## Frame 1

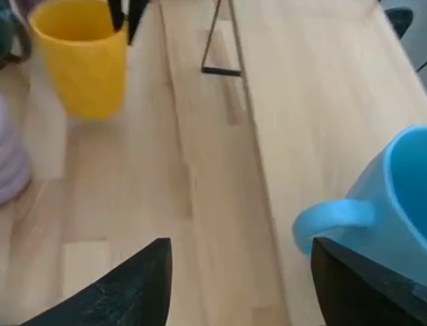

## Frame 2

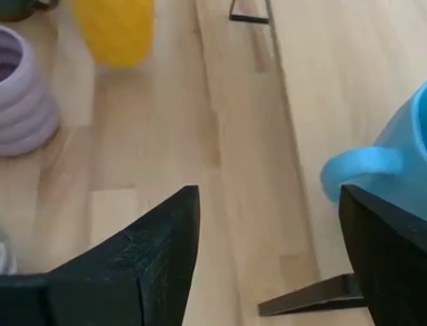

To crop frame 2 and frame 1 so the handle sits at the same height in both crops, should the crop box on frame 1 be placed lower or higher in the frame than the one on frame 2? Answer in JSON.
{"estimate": "lower"}

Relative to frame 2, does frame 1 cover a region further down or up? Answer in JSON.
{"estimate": "up"}

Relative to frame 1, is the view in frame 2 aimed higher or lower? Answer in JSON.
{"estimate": "lower"}

